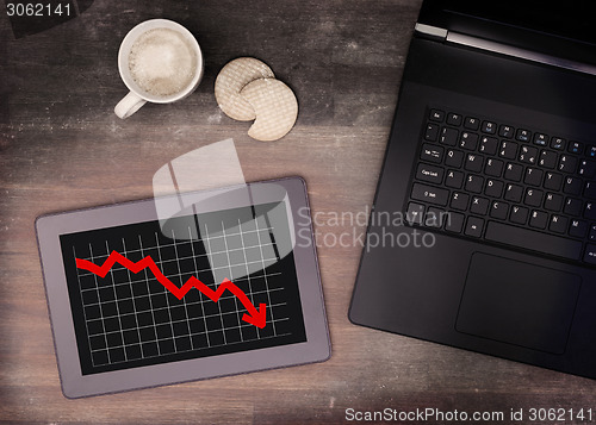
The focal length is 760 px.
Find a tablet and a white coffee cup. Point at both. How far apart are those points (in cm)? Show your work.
Tablet: pixel (184, 287), depth ≈ 74.4 cm
White coffee cup: pixel (157, 64), depth ≈ 71.8 cm
Difference across the image ≈ 21.4 cm
Depth difference = 74.4 − 71.8 = 2.6 cm
Distance = √(difference across the image² + depth difference²) = √(21.4² + 2.6²) = 21.6 cm
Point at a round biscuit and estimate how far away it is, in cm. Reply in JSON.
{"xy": [271, 108], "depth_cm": 72.9}
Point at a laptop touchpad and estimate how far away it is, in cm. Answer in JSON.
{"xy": [517, 302], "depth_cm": 72.2}
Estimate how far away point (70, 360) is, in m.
0.74
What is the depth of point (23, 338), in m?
0.76
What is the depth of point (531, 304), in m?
0.72
